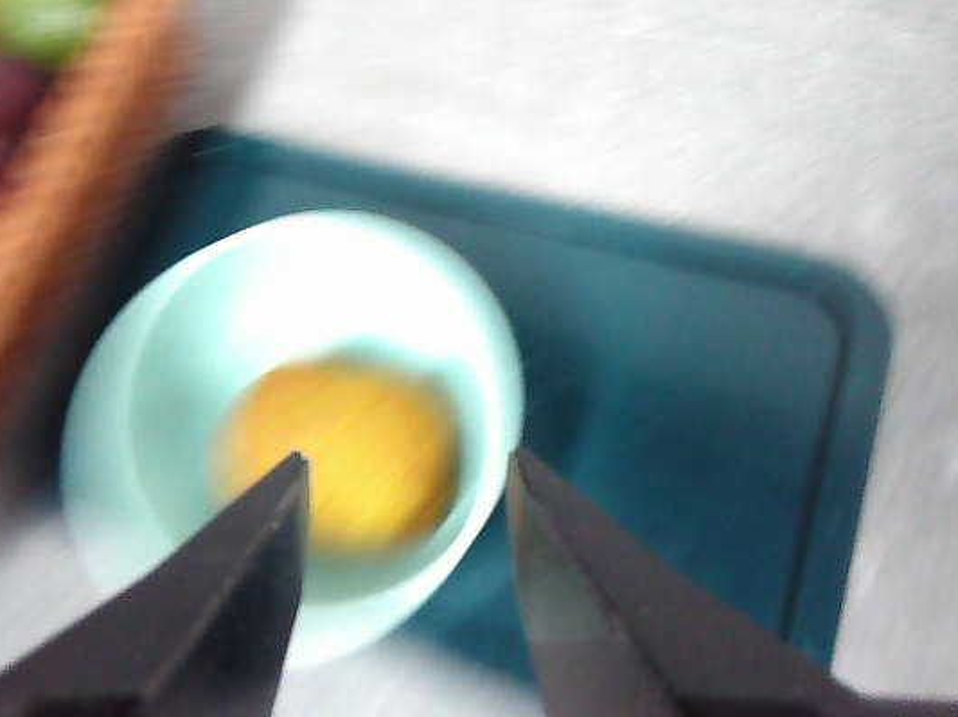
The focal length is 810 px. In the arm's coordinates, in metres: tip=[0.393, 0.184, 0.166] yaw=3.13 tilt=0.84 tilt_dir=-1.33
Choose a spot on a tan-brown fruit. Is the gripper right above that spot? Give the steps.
Tan-brown fruit: at (340, 453)
Going straight down, the gripper lands at: (524, 570)
Error right in the image ≈ -0.045 m
Error up in the image ≈ 0.027 m
Image right, in the arm's axes = (cos(yaw), sin(yaw)) = (cos(3.13), sin(3.13)) = (-1.000, 0.012)
Image up, in the arm's axes = (-sin(yaw), cos(yaw)) = (-0.012, -1.000)
Move = error right × image right + error up × image up = -0.045 × (-1.000, 0.012) + 0.027 × (-0.012, -1.000) = (0.045, -0.028) m
New position = tip + move = (0.393, 0.184) + (0.045, -0.028) = (0.438, 0.156) m
Distance to move = √(0.045² + (-0.028)²) = 0.053 m
Lined up (within 0.02 m)? 0.053 ≥ 0.02, so no
